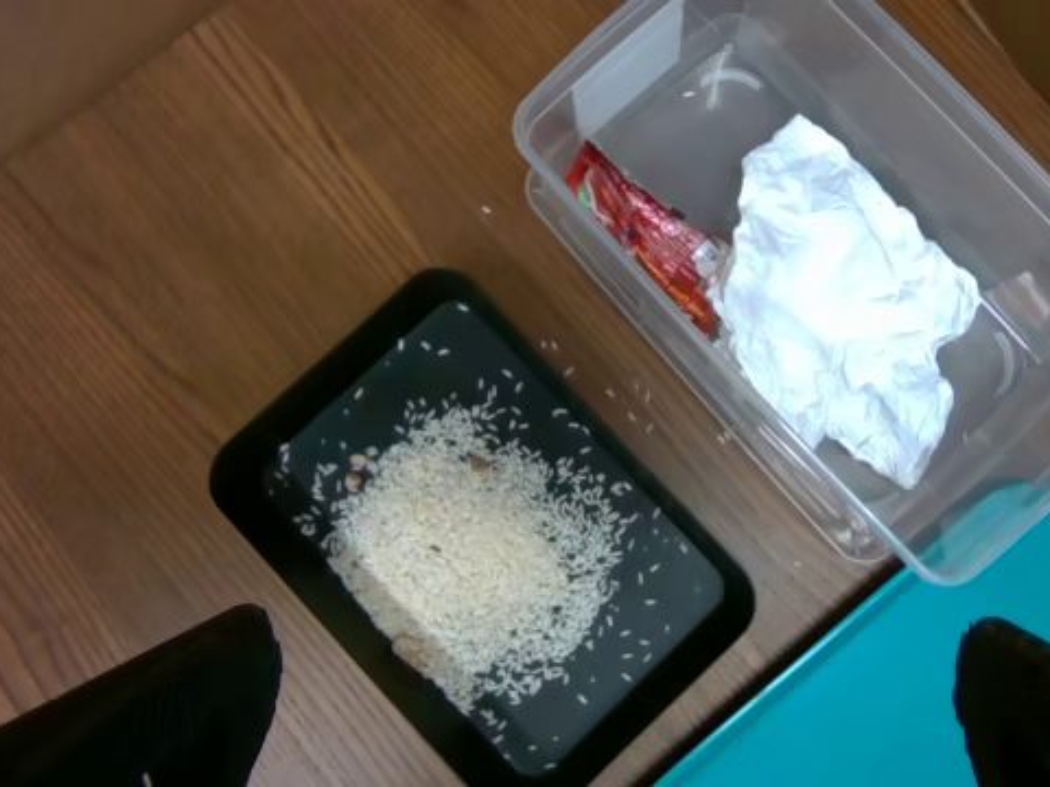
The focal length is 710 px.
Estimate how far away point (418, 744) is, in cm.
41.3
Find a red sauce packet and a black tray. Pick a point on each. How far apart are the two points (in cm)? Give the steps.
Red sauce packet: pixel (670, 248), depth ≈ 43.0 cm
Black tray: pixel (679, 613), depth ≈ 42.5 cm
Offset in the image plane ≈ 21.9 cm
Depth offset = 43.0 − 42.5 = 0.5 cm
Straight-line distance = √(offset in the image plane² + depth offset²) = √(21.9² + 0.5²) = 21.9 cm
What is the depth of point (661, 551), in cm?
42.8
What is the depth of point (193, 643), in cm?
7.9
